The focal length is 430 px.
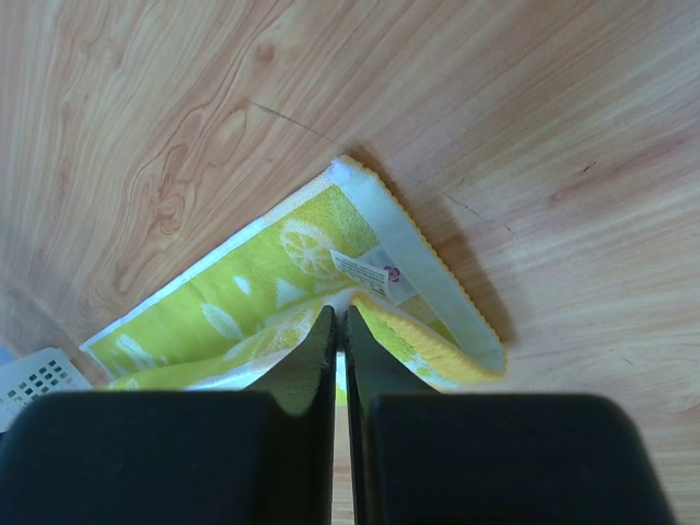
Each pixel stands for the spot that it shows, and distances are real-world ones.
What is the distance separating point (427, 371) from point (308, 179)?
10.8cm

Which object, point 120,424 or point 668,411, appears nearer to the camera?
point 120,424

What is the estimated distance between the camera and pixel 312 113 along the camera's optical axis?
181 millimetres

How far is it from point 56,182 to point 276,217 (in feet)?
0.707

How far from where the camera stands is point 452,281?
19.2cm

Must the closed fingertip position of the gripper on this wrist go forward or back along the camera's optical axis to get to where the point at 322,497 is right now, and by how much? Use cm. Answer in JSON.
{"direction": "back", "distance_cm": 7.8}

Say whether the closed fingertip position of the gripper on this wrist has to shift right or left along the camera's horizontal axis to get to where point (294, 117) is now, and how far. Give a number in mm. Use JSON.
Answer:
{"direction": "left", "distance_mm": 21}

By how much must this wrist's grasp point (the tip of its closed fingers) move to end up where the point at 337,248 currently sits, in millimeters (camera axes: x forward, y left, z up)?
(66, 3, 26)

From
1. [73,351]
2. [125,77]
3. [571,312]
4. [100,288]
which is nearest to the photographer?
[571,312]

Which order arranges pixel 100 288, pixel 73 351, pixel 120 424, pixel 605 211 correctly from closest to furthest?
pixel 120 424, pixel 605 211, pixel 100 288, pixel 73 351

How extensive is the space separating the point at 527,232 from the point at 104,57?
0.757 feet

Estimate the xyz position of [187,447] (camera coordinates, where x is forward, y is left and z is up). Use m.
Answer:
(0.031, 0.012, -0.014)

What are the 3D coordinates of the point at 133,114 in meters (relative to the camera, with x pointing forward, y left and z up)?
(0.237, 0.119, 0.083)

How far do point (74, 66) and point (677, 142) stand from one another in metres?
0.289

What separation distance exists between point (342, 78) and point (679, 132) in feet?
0.371

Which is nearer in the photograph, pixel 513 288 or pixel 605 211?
pixel 605 211

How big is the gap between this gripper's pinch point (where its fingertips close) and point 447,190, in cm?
6.7

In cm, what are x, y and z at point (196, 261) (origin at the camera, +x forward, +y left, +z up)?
(28.8, 10.1, -0.1)

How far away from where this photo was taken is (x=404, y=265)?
200 millimetres

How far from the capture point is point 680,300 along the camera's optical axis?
0.484 ft

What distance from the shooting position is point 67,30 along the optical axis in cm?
22.7

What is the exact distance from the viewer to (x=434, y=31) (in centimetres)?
14.1

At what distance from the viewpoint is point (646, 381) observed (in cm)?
17.1

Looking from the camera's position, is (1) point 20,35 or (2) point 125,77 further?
(1) point 20,35

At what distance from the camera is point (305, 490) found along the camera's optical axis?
61 mm

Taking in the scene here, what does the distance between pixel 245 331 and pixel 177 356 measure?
0.121 meters

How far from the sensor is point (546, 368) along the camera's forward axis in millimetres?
192
